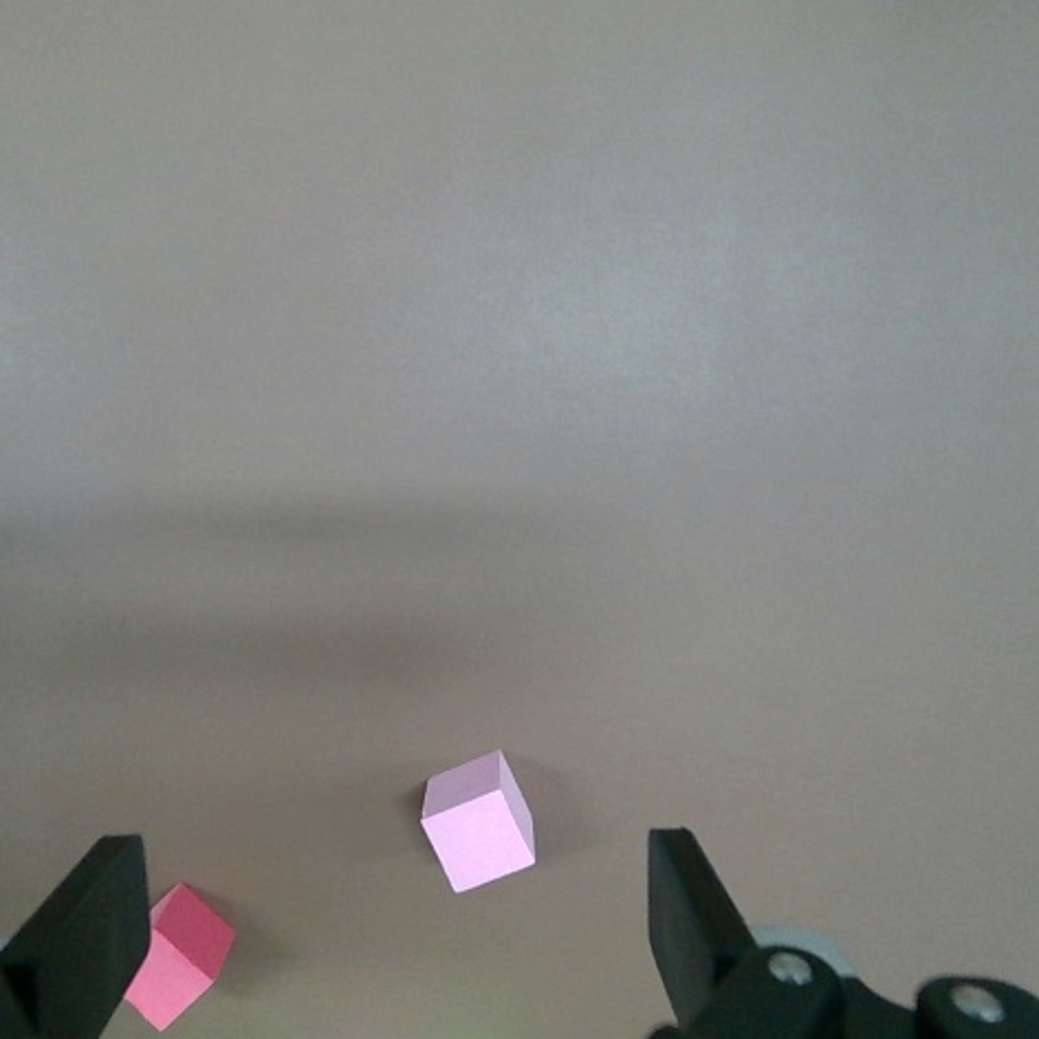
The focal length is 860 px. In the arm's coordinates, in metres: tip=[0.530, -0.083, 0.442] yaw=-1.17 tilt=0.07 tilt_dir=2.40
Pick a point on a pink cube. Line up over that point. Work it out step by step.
Pink cube: at (478, 824)
Going straight down, the gripper lands at: (477, 524)
Error right in the picture ≈ 0.002 m
Error up in the picture ≈ -0.195 m
Picture right, in the arm's axes = (cos(yaw), sin(yaw)) = (cos(-1.17), sin(-1.17)) = (0.390, -0.921)
Picture up, in the arm's axes = (-sin(yaw), cos(yaw)) = (0.921, 0.390)
Move = error right * picture right + error up * picture up = 0.002 * (0.390, -0.921) + (-0.195) * (0.921, 0.390) = (-0.179, -0.078) m
New position = tip + move = (0.530, -0.083) + (-0.179, -0.078) = (0.351, -0.161) m
Length of the move = sqrt((-0.179)^2 + (-0.078)^2) = 0.195 m
Lined up before moving (within 0.02 m)? 0.195 >= 0.02, so no
